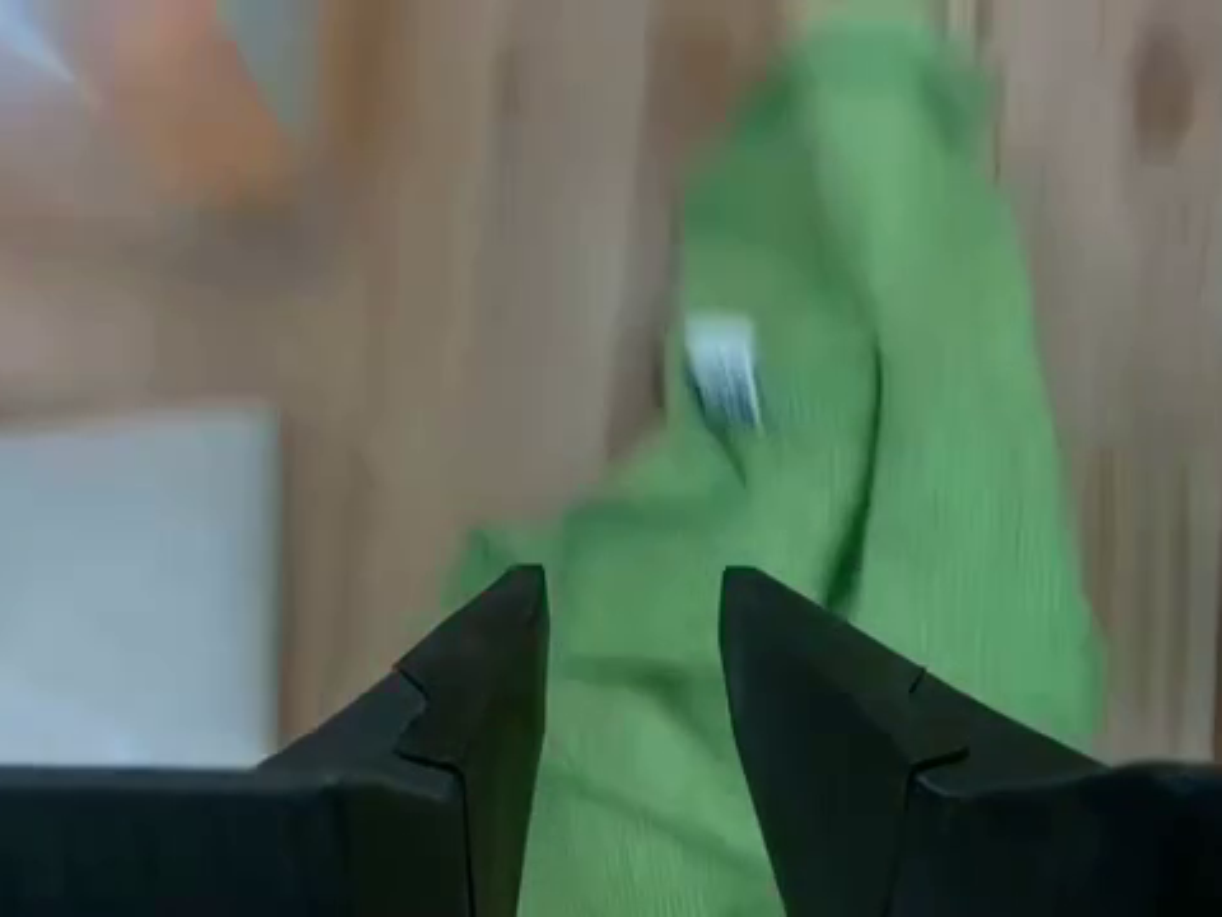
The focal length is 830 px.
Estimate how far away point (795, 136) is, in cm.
21.4
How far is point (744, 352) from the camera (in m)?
0.192
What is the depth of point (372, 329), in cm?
23.9
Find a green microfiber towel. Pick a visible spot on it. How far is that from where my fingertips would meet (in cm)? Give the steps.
Where the fingertips would meet: pixel (645, 610), depth: about 11.0 cm
Green microfiber towel: pixel (871, 487), depth: about 17.8 cm
Forward = object depth - fingertip depth = 17.8 - 11.0 = 6.8 cm
Right of the fingertips: about 5.5 cm
Down from the fingertips: about -1.4 cm
Distance = sqrt(forward^2 + right^2 + down^2) = sqrt(6.8^2 + 5.5^2 + (-1.4)^2) = 8.9 cm
